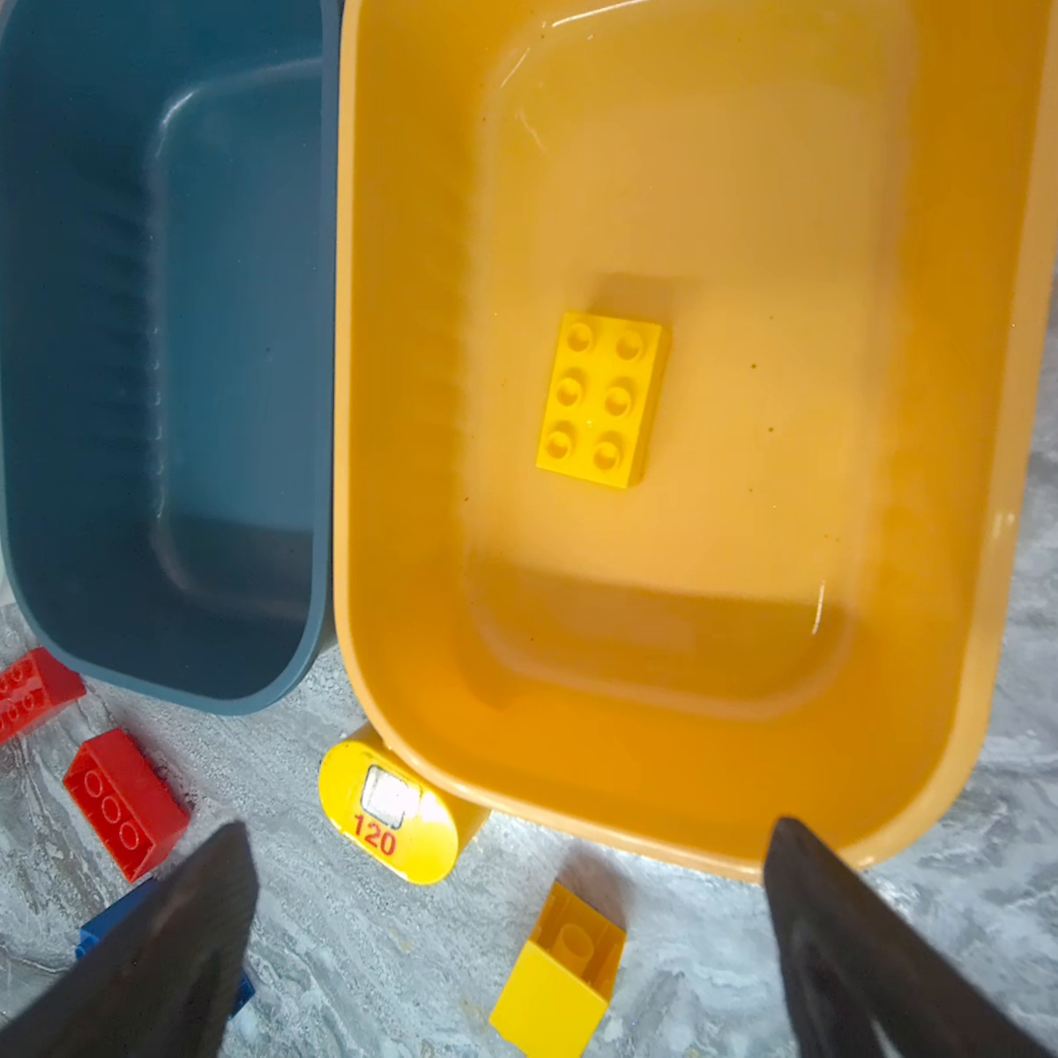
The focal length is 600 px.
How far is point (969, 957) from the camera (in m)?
0.18
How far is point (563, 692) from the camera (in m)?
0.22
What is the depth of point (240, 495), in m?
0.28
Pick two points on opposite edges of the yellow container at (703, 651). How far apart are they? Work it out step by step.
Actual span ~ 16.1 cm
Edge pixels: (336, 431), (1027, 441)
Apparent span = sqrt((1027 - 336)**2 + (441 - 431)**2) = 691 px
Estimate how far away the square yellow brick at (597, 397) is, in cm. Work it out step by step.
Actual span ~ 3.3 cm
Edge pixels: (548, 389), (652, 408)
Apparent span = sqrt((652 - 548)**2 + (408 - 389)**2) = 106 px
Distance from the camera = focal length * actual span / apparent span = 600 * 3.3 / 106 = 18.7 cm
